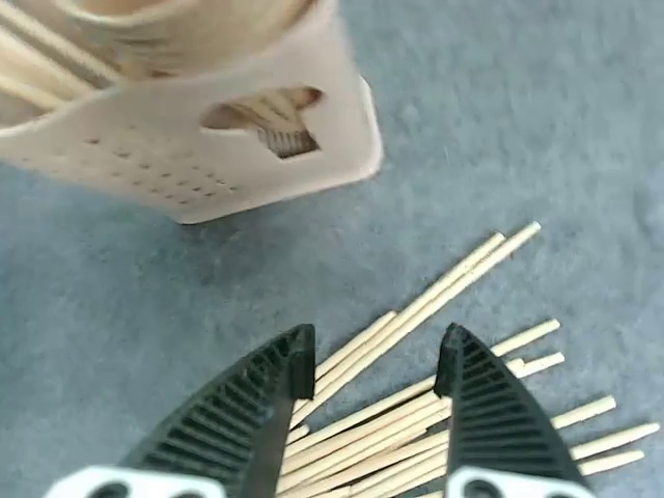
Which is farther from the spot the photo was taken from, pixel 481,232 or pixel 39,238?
Pixel 39,238.
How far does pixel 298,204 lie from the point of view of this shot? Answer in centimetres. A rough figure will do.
About 29 centimeters.
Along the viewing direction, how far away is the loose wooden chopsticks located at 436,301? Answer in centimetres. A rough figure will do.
About 27 centimeters.
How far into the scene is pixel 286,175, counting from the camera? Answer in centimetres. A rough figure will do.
About 26 centimeters.
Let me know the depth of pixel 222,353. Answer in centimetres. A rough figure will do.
About 29 centimeters.
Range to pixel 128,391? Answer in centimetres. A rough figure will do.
About 30 centimeters.
